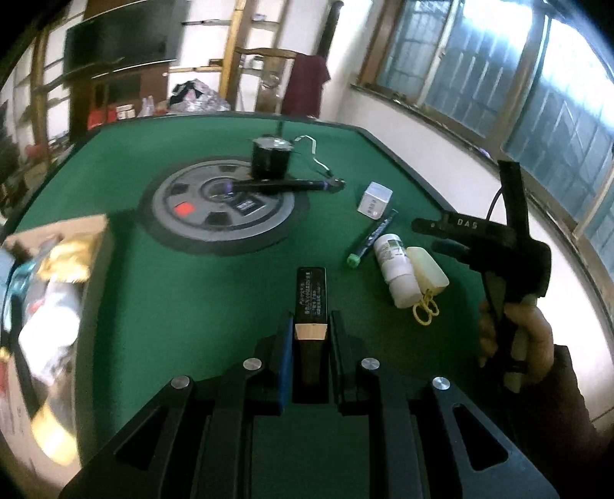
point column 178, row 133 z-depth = 15.8 inches
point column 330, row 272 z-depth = 9.3 inches
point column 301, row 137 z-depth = 19.6 inches
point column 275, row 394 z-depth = 2.6 inches
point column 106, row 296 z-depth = 6.0 inches
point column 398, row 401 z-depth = 2.2 inches
